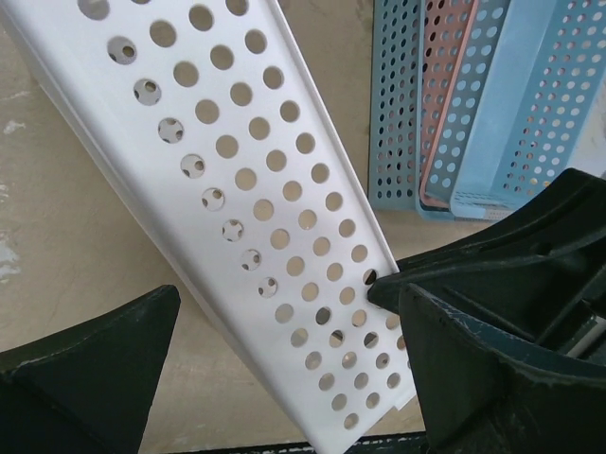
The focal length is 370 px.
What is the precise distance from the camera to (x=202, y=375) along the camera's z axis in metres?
0.34

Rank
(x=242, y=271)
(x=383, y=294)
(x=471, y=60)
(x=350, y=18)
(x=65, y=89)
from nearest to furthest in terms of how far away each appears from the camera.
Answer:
(x=65, y=89), (x=242, y=271), (x=383, y=294), (x=471, y=60), (x=350, y=18)

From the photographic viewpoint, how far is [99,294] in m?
0.29

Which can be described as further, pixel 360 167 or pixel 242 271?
pixel 360 167

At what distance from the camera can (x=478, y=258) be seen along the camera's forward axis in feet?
0.58

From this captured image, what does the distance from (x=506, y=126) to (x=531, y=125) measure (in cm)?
3.0

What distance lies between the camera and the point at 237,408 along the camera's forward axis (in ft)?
1.19

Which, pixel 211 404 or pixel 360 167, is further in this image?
pixel 360 167

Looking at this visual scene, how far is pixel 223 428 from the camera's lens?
35.5 centimetres

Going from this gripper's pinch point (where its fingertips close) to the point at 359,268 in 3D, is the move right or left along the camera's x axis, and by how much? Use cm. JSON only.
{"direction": "right", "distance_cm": 3.3}

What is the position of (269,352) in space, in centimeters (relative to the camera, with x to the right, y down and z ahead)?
(-1.7, 5.3, 16.1)

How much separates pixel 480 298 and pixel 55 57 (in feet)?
0.65

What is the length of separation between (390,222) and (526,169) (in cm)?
19.6

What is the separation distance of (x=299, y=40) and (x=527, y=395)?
0.40 m

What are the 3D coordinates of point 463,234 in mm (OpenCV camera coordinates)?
(237, 6, 558)

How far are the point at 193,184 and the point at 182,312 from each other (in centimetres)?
22.4

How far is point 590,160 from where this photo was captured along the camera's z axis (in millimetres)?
615

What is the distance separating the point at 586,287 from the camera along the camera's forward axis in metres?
0.16

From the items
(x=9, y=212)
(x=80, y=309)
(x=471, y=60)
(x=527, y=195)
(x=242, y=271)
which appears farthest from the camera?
(x=527, y=195)

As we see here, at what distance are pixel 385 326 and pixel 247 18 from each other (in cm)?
15.5

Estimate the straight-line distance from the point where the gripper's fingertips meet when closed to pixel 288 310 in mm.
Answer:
18

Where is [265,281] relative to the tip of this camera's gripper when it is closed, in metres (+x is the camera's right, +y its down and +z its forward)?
(-0.010, -0.003, 0.007)

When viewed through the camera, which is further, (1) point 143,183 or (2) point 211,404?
(2) point 211,404

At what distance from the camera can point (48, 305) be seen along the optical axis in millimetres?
273

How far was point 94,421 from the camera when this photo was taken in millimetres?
88

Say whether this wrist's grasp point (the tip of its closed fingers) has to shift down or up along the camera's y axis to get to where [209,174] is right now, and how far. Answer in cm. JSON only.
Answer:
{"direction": "up", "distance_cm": 4.6}

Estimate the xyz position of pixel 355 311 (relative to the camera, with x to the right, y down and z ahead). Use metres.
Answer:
(0.024, 0.041, 0.185)
